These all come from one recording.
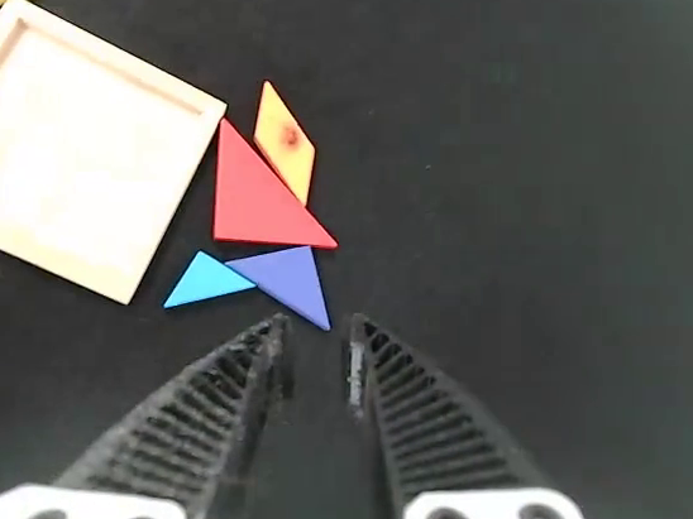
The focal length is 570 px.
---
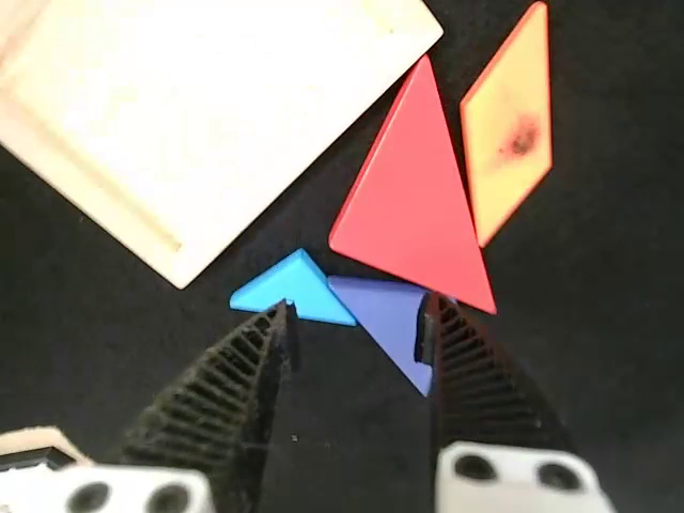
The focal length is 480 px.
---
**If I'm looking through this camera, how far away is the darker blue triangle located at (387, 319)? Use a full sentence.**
The darker blue triangle located at (387, 319) has a depth from the camera of 18.4 cm.

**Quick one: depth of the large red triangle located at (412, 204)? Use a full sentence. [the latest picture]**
The z-distance from the camera to the large red triangle located at (412, 204) is 16.4 cm.

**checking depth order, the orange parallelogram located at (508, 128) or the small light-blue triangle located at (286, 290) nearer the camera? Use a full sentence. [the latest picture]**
Of the orange parallelogram located at (508, 128) and the small light-blue triangle located at (286, 290), the shallower in depth is the orange parallelogram.

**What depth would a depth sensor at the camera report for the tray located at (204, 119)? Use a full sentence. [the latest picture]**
Measured from the camera, the tray located at (204, 119) is 15.6 cm away.

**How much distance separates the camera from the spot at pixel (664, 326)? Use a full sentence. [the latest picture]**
The depth of the spot at pixel (664, 326) is 19.4 cm.

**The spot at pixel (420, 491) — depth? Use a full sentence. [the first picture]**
The spot at pixel (420, 491) appears at a camera distance of 8.3 cm.

